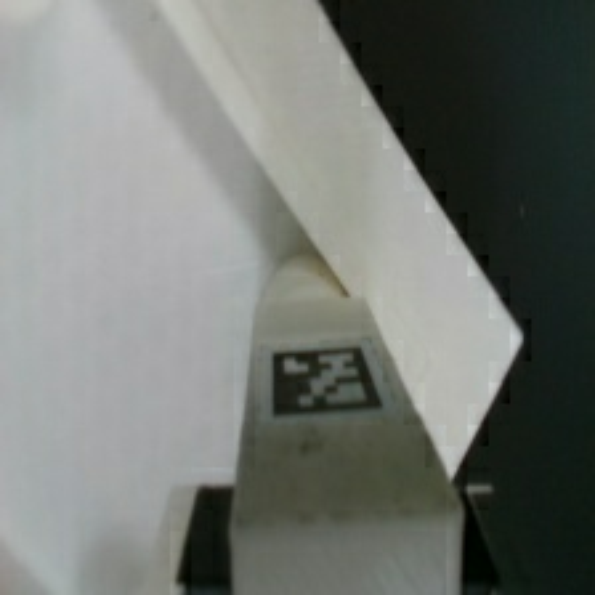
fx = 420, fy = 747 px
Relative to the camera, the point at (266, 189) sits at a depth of 14 centimeters.
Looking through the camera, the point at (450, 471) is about 13 centimeters away.
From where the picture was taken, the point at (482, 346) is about 12 centimeters away.
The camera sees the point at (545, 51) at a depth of 14 centimeters.
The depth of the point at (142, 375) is 15 centimeters.
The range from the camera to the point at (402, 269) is 12 centimeters.
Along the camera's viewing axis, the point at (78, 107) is 13 centimeters out.
